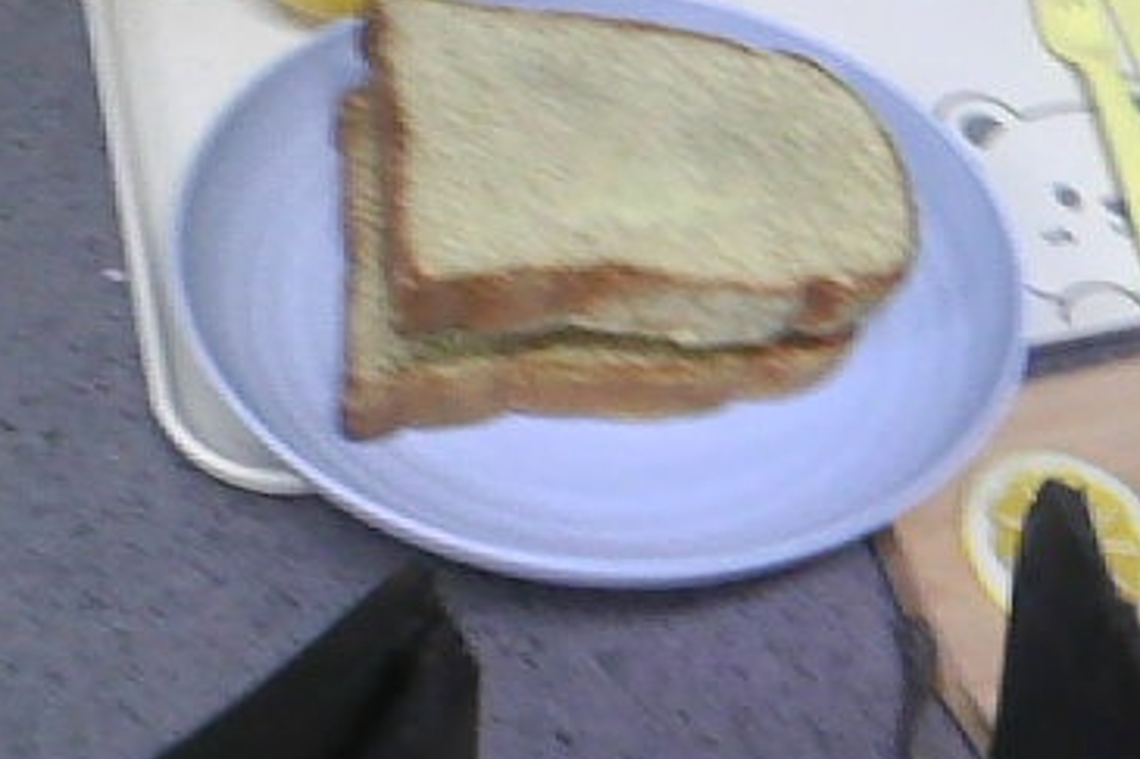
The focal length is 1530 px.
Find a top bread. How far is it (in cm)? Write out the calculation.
Pixel: (598, 173)
Edges: (384, 160), (907, 190)
Size in the image = √((907 - 384)² + (190 - 160)²) = 524 px
Real size ≈ 13.9 cm
Depth = focal length · real size / size in the image = 1530 · 13.9 / 524 = 40.6 cm
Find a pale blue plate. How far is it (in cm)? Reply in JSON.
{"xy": [757, 485], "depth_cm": 38.6}
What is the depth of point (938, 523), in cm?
40.6
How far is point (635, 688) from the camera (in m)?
0.377
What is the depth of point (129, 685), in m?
0.348
